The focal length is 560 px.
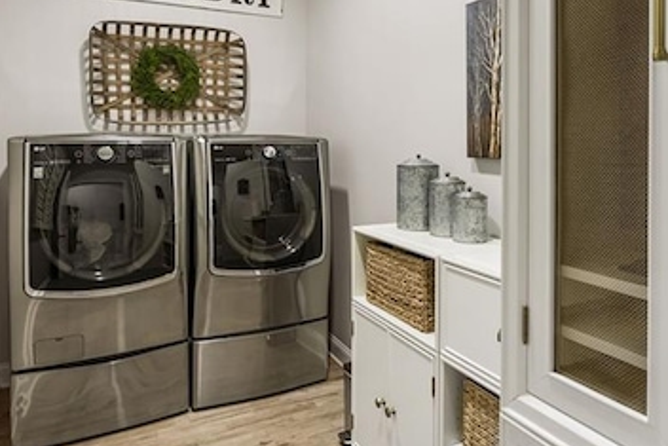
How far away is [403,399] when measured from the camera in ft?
6.77

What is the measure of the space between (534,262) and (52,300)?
2314 millimetres

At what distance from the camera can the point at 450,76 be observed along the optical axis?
90.6 inches

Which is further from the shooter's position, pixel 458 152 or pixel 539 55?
pixel 458 152

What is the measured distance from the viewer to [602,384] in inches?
35.9

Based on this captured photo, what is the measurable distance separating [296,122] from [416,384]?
2.35 metres

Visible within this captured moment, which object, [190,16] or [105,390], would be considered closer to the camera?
[105,390]

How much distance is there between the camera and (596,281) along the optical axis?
0.91 m

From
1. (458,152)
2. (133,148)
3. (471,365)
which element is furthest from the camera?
(133,148)

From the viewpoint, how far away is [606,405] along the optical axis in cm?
90

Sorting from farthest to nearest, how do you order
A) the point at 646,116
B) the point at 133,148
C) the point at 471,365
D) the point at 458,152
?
the point at 133,148
the point at 458,152
the point at 471,365
the point at 646,116

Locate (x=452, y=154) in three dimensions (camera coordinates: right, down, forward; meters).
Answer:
(0.51, -0.30, 2.32)

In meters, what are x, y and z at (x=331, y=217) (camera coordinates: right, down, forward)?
(-0.01, -0.05, 3.43)

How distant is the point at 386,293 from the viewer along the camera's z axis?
2162mm

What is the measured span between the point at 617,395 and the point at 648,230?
0.27 meters

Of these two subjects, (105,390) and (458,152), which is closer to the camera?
(458,152)

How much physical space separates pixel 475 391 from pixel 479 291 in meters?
0.33

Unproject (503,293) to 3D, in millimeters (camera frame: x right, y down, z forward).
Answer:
(329, 131, 1074)

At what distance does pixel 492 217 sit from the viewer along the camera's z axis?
2107mm

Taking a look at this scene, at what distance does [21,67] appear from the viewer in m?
3.19

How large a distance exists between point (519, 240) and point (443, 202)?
1.08 metres

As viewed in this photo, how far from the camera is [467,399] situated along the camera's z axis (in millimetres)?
1786

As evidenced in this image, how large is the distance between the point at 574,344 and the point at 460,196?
108 centimetres
